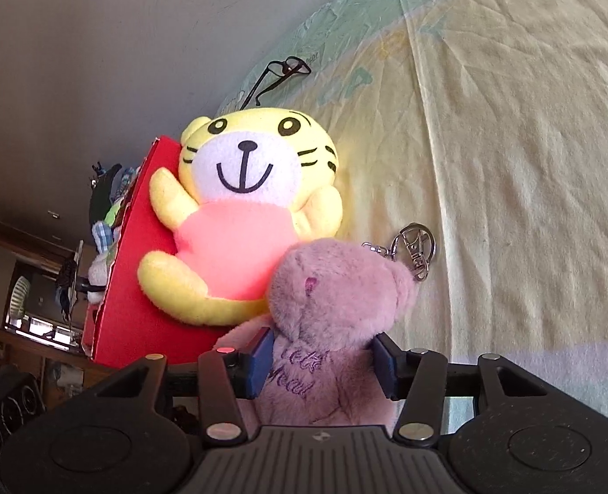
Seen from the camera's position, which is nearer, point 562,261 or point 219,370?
point 219,370

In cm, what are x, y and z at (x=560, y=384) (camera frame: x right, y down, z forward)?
(9.9, 5.3, 9.0)

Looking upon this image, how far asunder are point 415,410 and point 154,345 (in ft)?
0.674

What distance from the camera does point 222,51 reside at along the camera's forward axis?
0.584m

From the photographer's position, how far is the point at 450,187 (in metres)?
0.166

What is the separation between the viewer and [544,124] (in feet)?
0.415

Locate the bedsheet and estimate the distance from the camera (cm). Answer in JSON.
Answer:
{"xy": [521, 146], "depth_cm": 13.5}

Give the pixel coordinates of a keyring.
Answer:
(415, 248)

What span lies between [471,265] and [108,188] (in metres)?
0.953

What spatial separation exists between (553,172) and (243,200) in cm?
18.1

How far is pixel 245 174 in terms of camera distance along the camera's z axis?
212 mm

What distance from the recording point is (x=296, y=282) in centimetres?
12.8

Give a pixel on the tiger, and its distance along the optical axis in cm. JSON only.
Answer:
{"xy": [244, 226], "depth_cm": 20.7}

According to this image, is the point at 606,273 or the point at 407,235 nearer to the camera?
the point at 606,273

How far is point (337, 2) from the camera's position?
414 mm

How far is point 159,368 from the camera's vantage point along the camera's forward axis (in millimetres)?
78

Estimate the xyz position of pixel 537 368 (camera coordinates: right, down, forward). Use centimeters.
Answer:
(9.3, 4.8, 10.0)

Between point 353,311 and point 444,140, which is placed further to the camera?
point 444,140

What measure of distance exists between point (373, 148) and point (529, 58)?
0.429 ft

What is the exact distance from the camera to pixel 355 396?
0.114 metres
